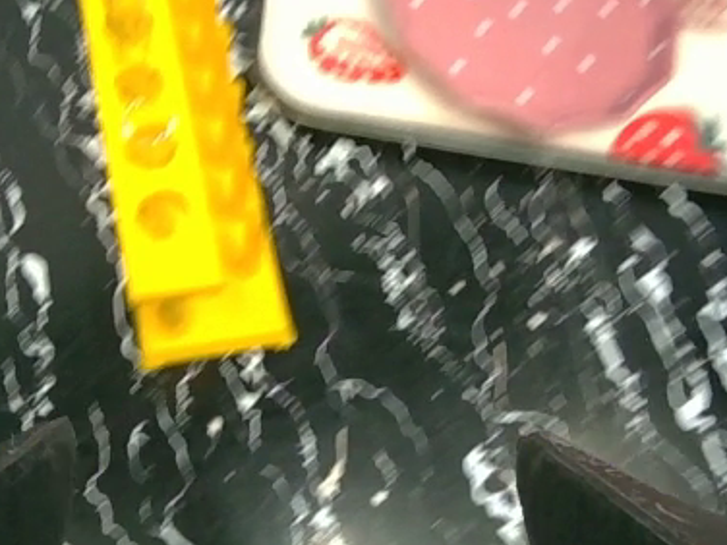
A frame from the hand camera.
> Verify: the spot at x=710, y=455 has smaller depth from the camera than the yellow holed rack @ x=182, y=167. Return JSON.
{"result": false}
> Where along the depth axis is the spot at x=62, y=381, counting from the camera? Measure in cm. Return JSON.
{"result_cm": 36}
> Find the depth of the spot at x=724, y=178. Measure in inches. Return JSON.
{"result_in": 19}
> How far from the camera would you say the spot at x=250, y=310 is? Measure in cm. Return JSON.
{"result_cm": 38}
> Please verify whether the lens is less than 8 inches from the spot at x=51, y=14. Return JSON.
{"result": false}
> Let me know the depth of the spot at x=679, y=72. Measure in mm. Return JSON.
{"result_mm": 518}
